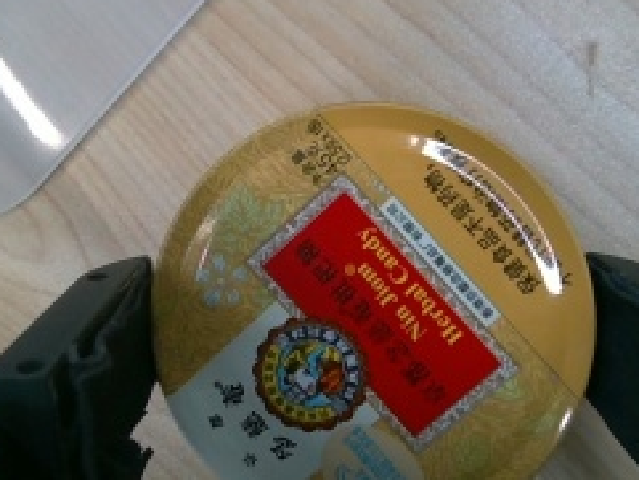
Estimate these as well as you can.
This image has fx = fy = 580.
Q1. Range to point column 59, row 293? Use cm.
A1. approx. 11.8 centimetres

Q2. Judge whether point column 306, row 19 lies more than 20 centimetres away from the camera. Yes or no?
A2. no

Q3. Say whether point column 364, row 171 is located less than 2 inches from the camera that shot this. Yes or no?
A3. no

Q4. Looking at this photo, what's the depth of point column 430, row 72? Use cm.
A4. approx. 11.0 centimetres

